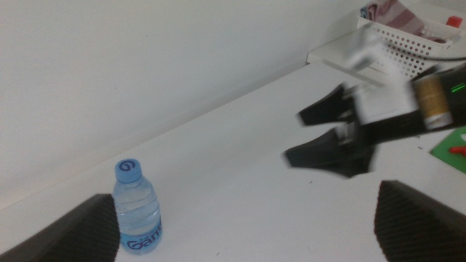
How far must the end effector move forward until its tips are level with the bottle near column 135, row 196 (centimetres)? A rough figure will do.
Looks like 27 cm.
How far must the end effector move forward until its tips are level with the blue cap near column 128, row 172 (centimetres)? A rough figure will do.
Looks like 27 cm.
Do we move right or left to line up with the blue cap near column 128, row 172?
I'm going with left.
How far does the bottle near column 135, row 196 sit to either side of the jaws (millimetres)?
Close to 132 mm to the left.
